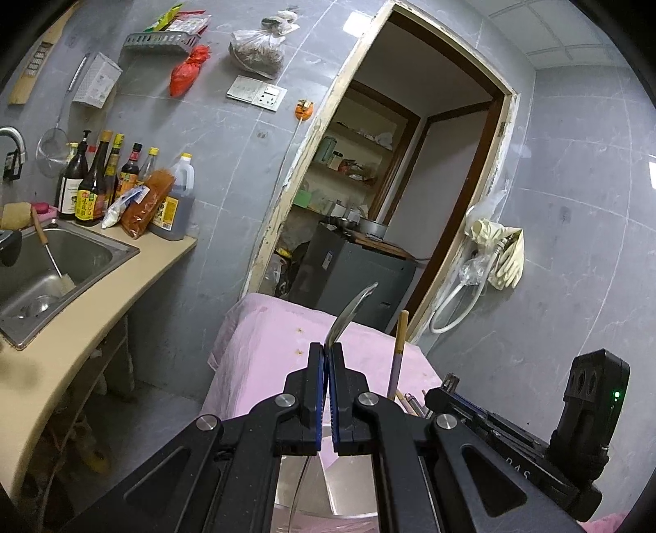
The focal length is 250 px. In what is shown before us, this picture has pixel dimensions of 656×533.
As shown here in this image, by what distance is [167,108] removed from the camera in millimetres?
529

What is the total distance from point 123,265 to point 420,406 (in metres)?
0.654

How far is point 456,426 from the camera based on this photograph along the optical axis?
0.203ft

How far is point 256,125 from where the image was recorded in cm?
62.6

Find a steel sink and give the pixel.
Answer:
[85,254]

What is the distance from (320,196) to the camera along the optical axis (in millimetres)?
2036

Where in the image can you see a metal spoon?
(352,312)

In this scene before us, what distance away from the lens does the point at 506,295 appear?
77.6 centimetres

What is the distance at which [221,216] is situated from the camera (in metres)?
0.717

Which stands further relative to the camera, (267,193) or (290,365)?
(267,193)

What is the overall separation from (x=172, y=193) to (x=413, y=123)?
2046mm

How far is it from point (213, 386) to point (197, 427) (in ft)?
1.483

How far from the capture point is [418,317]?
41.25 inches

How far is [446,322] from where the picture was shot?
1028mm

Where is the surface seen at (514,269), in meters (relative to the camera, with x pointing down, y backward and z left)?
(-0.058, -0.704, -0.670)

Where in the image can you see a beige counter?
[82,311]

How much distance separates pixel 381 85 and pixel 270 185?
1.741 m

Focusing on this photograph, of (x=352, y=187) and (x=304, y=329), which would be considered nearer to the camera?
(x=304, y=329)

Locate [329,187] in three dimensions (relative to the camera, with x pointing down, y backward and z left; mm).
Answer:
(-836, -2028, -49)

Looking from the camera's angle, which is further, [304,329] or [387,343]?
[387,343]
